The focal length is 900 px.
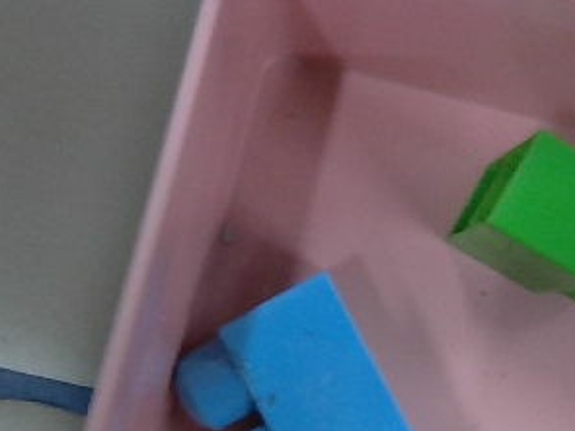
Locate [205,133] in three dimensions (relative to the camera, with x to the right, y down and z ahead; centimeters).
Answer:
(-2.1, -2.1, 24.1)

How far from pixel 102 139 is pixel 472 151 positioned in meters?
0.128

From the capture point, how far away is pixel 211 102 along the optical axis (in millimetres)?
239

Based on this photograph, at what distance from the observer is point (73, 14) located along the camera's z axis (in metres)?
0.318

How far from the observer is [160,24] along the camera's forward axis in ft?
1.045

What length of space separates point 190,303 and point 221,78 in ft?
0.283

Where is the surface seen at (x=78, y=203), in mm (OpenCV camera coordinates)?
(-70, -4, 314)

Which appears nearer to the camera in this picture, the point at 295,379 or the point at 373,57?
the point at 295,379

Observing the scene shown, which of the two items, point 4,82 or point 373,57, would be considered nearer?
point 373,57

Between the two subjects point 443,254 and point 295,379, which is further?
point 443,254

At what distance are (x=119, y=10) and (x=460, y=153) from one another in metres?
0.127

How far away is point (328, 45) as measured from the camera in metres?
0.298

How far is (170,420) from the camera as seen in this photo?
300 millimetres

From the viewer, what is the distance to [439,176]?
1.030 ft

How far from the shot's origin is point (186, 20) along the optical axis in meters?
0.319

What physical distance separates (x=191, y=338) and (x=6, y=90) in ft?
0.343

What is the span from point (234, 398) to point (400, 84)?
122 mm

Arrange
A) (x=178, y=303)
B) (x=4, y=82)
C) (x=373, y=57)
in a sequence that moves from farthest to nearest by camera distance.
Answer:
(x=4, y=82) > (x=373, y=57) > (x=178, y=303)

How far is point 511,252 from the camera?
0.889 feet

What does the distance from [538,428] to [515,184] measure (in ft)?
0.334

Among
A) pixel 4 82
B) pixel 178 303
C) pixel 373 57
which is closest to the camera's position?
pixel 178 303

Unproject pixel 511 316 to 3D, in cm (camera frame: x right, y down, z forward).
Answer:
(7.8, 3.6, 31.0)

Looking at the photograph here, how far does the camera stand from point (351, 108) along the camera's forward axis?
31.5 cm
